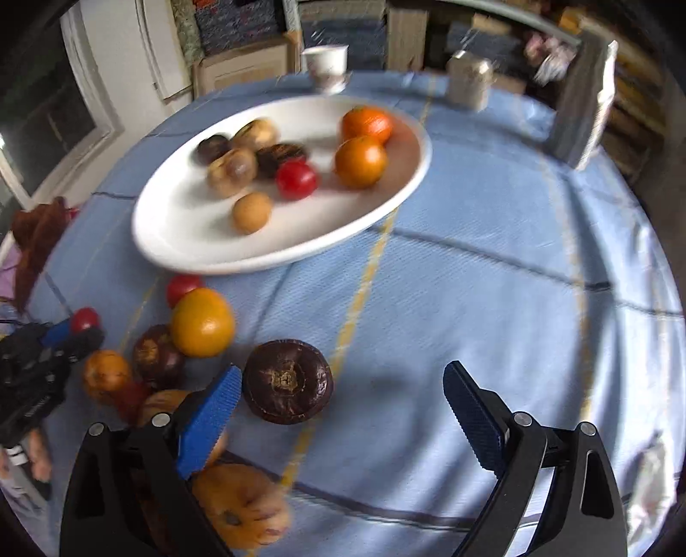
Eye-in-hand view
### Distance from the surface at (245, 155) to the surface at (412, 318)?
[A] 539 mm
[B] 303 mm
[C] 957 mm
[D] 171 mm
[D] 171 mm

### Can you tell how far the surface at (218, 289) is from the camera?
[A] 86 mm
[B] 162 mm
[C] 24 mm
[D] 46 mm
[B] 162 mm

### Distance to the surface at (215, 244) exceeds distance to the dark fruit located at (287, 381) by how much?
[A] 297 mm
[B] 172 mm
[C] 57 mm
[D] 99 mm
[C] 57 mm

### depth from camera for the surface at (329, 217)
[A] 175 mm
[B] 83 mm
[A] 175 mm

### What distance separates the surface at (245, 155) from the camera?
[A] 782 mm
[B] 176 mm
[C] 371 mm
[D] 1645 mm
[B] 176 mm

### How far does the surface at (412, 318) lie from the point of view of this shot?
[A] 199 mm
[B] 101 mm
[C] 279 mm
[D] 142 mm
[D] 142 mm

